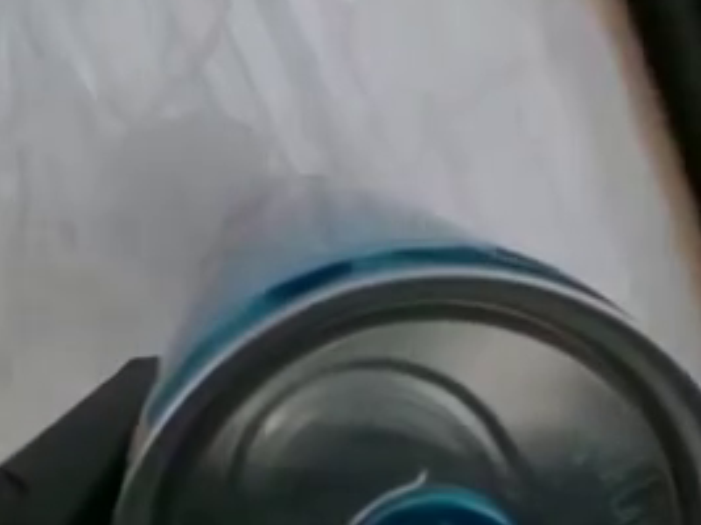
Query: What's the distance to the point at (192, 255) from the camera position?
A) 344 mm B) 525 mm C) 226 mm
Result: C
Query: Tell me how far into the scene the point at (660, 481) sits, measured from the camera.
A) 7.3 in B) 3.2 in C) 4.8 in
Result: B
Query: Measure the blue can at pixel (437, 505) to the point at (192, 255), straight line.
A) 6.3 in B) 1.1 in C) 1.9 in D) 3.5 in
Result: A
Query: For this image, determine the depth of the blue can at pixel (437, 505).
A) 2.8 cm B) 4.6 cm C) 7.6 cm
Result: C
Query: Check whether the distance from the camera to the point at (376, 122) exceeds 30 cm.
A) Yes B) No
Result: B
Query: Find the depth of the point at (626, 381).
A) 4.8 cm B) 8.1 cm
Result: B
